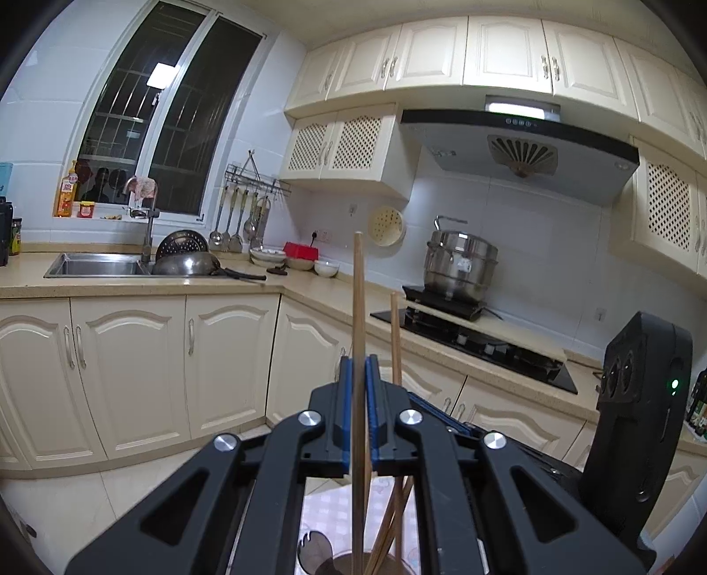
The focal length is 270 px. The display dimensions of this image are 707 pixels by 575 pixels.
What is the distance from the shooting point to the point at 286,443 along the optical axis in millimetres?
68

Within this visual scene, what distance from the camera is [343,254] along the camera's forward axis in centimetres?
164.8

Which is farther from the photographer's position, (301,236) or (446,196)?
(301,236)

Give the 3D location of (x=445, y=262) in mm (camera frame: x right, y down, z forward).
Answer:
(317, -119, 933)

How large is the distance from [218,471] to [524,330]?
47.81 inches

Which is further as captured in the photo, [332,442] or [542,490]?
[332,442]

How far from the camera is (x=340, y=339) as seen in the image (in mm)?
957

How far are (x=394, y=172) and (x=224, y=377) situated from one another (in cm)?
119.6

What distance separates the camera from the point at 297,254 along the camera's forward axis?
1.604 metres

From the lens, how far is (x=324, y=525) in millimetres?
240

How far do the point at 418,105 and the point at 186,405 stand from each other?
5.404 ft

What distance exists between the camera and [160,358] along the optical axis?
0.743 m

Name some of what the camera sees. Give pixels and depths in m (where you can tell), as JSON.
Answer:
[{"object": "wall rack", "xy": [254, 179], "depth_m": 1.407}, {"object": "kitchen counter", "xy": [133, 283], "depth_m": 0.623}, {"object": "wooden chopstick", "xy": [359, 292], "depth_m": 0.152}, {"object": "utensil cup", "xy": [354, 564]}, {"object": "gas hob", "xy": [486, 345], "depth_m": 0.769}]

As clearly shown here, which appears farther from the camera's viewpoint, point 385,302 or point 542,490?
point 385,302

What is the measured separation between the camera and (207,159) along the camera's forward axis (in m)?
1.220

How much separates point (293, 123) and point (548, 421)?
6.408ft

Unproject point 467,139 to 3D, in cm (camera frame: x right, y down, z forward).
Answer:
(42.4, -59.7, 85.4)

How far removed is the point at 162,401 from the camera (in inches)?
30.44
